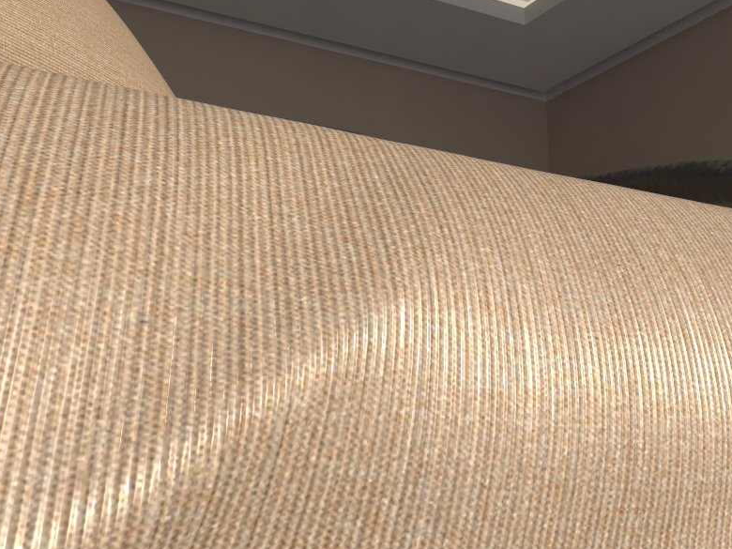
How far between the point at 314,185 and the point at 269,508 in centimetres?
11

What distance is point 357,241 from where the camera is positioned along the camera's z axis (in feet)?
0.89

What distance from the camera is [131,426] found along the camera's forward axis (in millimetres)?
210

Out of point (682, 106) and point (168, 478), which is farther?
point (682, 106)

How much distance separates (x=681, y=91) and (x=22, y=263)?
13.0 feet

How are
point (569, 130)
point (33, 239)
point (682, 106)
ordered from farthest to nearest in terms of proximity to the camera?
point (569, 130)
point (682, 106)
point (33, 239)

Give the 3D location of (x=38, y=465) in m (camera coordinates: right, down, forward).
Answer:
(-0.07, 0.04, 0.20)

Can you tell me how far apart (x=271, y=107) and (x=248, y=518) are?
3.88 meters

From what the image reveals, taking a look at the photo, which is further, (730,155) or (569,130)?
(569,130)

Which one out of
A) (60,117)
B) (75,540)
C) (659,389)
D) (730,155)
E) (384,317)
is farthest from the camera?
(730,155)

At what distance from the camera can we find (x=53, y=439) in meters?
0.20

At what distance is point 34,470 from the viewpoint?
198mm

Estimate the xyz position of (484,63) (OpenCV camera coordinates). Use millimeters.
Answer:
(611, -1087, 4218)

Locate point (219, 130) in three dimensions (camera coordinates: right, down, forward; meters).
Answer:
(-0.05, -0.05, 0.30)

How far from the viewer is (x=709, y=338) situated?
1.03ft

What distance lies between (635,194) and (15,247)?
10.7 inches

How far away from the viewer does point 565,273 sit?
30 centimetres

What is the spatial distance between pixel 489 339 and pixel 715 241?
0.16 m

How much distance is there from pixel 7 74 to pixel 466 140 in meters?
4.17

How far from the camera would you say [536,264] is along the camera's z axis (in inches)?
11.7

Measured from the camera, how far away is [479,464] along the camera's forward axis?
252mm

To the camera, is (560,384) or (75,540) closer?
(75,540)

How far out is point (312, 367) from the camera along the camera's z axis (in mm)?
230
